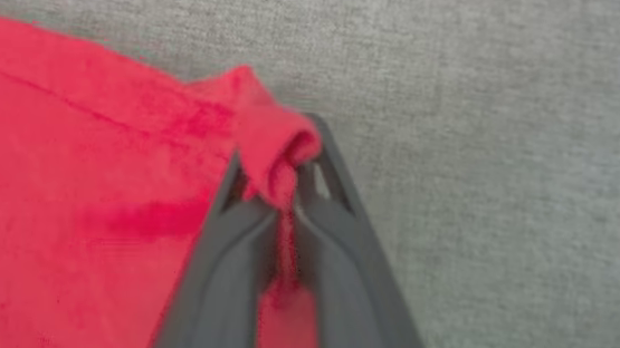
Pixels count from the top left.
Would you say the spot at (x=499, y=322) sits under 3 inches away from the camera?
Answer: Nope.
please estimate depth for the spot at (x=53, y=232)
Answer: 5.7 inches.
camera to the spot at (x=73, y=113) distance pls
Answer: 5.7 inches.
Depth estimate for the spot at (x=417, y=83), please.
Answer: 5.9 inches.
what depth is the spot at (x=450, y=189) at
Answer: 5.8 inches.
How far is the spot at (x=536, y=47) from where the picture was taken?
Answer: 5.8 inches.
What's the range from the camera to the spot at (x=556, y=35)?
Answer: 5.8 inches.
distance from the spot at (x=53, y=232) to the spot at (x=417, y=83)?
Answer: 4.2 inches.
